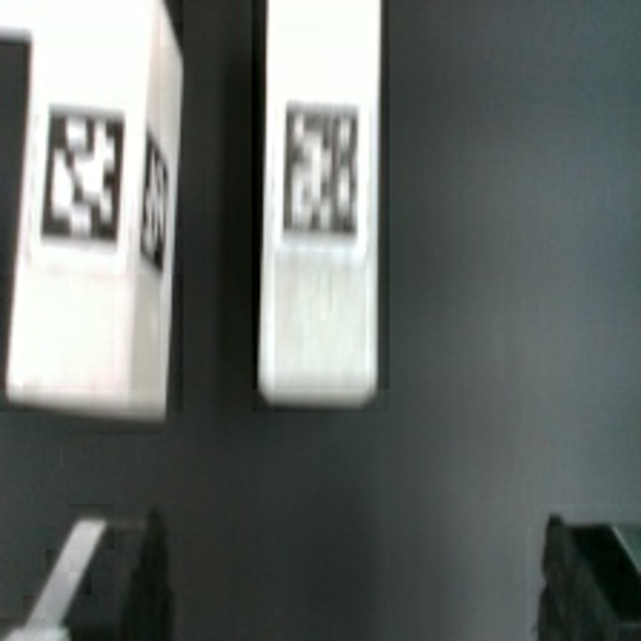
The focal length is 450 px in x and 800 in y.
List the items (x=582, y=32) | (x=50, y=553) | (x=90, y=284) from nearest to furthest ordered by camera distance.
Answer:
(x=90, y=284) → (x=50, y=553) → (x=582, y=32)

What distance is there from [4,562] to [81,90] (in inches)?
3.29

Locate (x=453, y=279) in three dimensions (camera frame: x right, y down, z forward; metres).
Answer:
(0.042, -0.007, 0.148)

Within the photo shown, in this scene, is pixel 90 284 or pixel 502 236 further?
pixel 502 236

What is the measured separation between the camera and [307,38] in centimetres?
12.0

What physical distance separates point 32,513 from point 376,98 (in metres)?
0.122

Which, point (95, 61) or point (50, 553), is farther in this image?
point (50, 553)

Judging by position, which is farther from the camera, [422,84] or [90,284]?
[422,84]

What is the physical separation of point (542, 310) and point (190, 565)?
0.396ft

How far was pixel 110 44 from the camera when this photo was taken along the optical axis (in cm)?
11.6

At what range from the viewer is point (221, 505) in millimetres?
139

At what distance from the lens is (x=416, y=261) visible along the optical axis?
14.8 cm

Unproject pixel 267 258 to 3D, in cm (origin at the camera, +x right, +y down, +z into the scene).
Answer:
(-1.5, -0.8, 11.4)

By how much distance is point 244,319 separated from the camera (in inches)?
5.66

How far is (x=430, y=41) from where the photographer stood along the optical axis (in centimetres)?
15.3

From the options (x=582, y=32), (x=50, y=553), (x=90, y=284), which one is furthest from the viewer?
(x=582, y=32)

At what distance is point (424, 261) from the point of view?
0.148 meters

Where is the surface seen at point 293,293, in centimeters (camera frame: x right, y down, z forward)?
(-0.8, -0.3, 11.4)

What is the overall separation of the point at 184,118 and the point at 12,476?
81mm

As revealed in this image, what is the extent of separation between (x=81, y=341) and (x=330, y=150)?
6.7 cm

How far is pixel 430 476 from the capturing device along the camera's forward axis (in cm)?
14.3

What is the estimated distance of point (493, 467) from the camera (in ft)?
0.473

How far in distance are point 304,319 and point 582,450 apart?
0.318 feet
